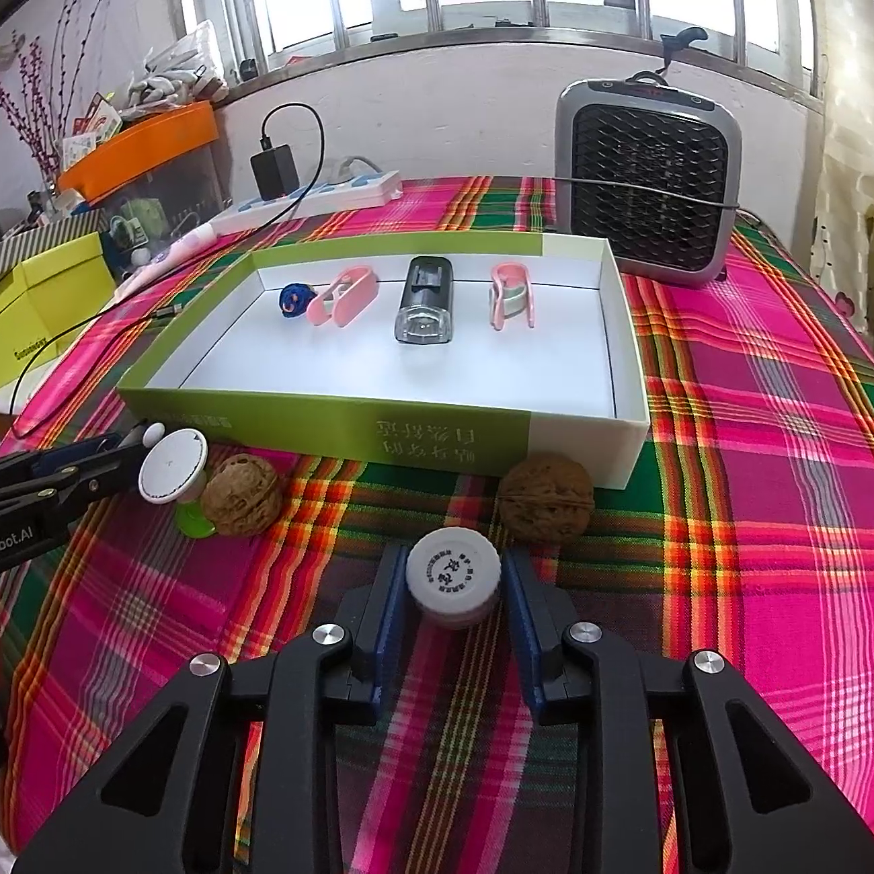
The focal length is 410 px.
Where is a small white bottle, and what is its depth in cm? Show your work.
Position in the image: (452, 579)
Endpoints: (453, 527), (453, 628)
Apparent size = 628 - 527 = 101 px
Physical size: about 2.9 cm
Distance from the camera = focal length * physical size / apparent size = 410 * 2.9 / 101 = 11.8 cm
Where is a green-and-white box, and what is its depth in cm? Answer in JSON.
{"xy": [333, 421], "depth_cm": 14.1}
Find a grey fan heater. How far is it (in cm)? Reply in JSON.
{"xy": [646, 189], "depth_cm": 18.3}
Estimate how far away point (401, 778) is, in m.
0.088
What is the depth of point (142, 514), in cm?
15.4
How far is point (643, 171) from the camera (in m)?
0.179
